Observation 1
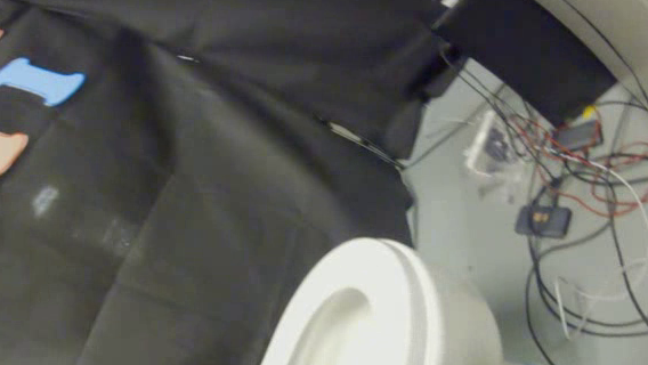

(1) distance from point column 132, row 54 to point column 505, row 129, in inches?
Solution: 42.1
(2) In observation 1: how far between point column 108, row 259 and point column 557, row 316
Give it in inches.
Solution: 34.6
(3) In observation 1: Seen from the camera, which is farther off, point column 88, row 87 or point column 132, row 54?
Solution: point column 132, row 54
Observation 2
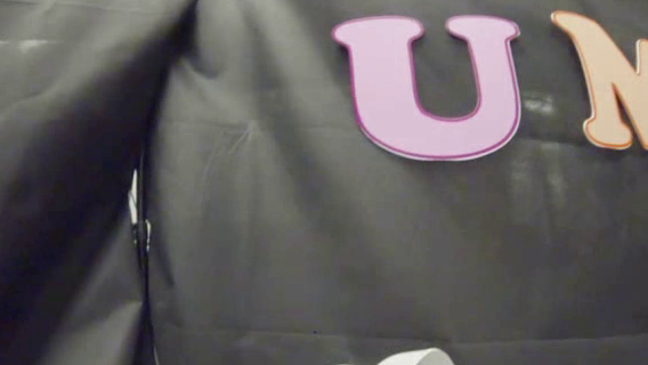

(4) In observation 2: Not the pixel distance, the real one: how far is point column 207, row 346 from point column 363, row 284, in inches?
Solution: 11.4
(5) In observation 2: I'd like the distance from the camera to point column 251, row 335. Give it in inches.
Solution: 21.6
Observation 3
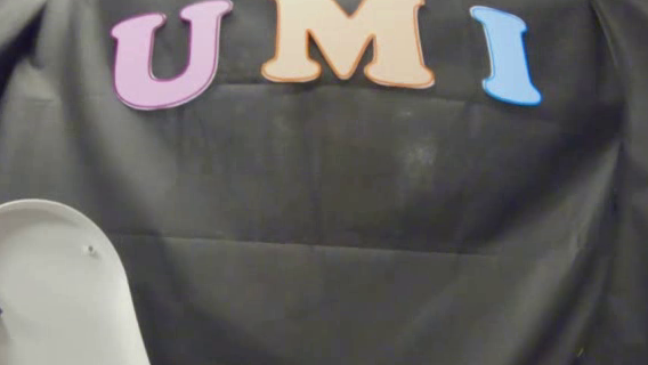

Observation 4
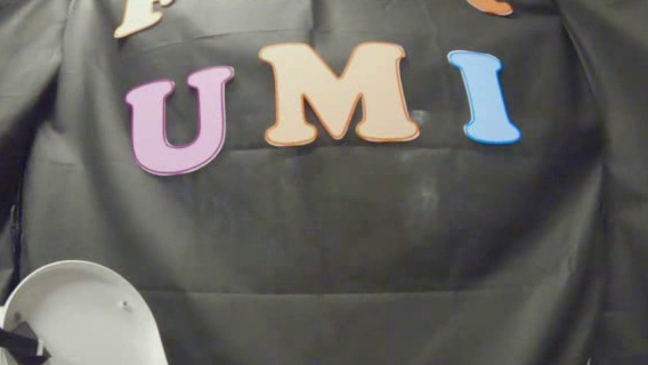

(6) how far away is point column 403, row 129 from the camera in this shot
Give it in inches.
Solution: 31.7
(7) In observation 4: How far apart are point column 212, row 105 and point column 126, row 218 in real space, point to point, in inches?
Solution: 15.0
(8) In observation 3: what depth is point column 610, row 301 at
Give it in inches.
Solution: 26.9
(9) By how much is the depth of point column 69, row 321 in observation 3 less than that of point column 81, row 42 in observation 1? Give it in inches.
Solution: 19.0
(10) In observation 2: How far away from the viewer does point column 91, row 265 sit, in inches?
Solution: 17.9
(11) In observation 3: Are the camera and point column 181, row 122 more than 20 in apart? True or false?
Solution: True.
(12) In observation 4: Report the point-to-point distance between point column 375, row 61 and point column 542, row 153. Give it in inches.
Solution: 18.1
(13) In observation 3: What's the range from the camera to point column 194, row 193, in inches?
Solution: 29.0
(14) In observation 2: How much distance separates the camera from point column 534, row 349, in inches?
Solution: 19.2
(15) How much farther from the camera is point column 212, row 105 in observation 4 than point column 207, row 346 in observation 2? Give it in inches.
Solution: 12.7
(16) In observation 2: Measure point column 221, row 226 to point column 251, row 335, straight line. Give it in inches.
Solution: 8.4
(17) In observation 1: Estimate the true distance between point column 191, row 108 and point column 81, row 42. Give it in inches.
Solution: 18.9
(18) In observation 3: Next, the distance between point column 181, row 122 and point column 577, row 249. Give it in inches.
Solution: 36.5
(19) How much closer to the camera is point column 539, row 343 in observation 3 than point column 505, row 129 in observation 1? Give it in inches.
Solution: 6.3
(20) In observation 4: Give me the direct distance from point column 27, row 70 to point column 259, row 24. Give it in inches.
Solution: 27.4
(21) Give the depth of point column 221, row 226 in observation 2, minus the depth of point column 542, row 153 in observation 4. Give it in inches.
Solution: -8.3
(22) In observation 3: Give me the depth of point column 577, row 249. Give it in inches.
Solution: 28.0
